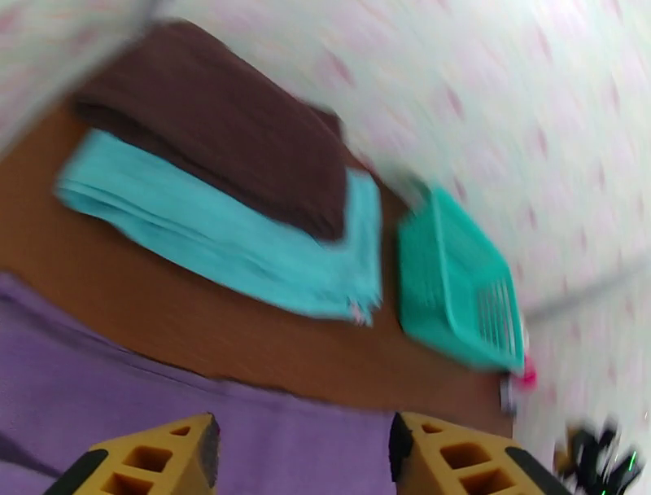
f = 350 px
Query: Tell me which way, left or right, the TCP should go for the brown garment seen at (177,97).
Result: left
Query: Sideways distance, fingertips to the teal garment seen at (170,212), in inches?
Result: left 4.9
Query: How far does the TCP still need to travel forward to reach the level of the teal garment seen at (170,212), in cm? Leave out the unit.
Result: 21.1
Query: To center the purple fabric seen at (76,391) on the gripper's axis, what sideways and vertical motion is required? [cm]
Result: left 18.0 and down 9.5
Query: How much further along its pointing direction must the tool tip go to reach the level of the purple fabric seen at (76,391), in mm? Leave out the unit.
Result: 70
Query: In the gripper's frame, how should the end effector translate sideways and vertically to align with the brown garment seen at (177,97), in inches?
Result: left 5.3 and up 3.5
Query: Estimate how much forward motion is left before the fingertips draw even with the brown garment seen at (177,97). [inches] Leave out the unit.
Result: 10.9
